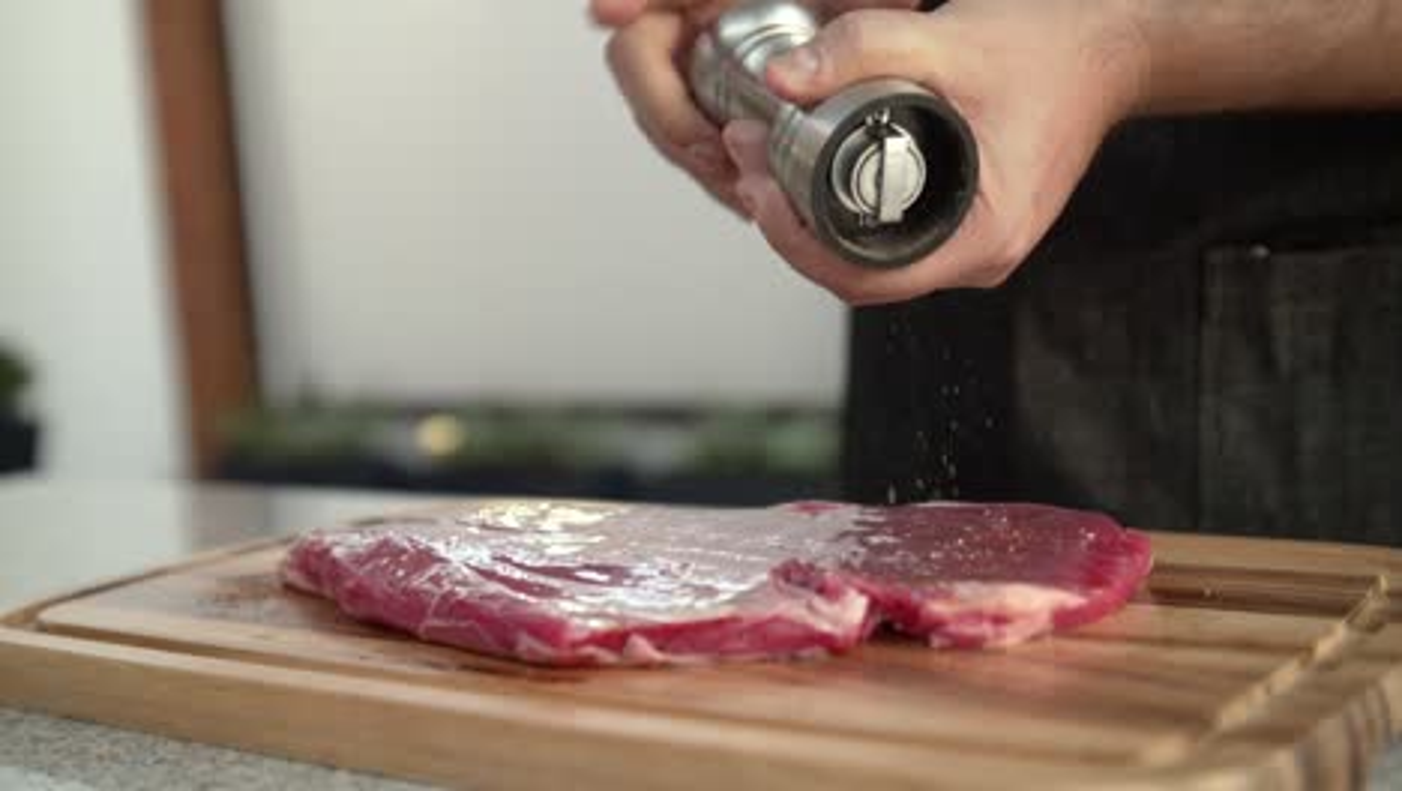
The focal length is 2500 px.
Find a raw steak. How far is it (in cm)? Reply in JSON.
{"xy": [720, 579], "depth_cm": 75.4}
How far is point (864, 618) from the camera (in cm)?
72.1
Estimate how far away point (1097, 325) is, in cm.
95.1
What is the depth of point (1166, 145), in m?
0.942
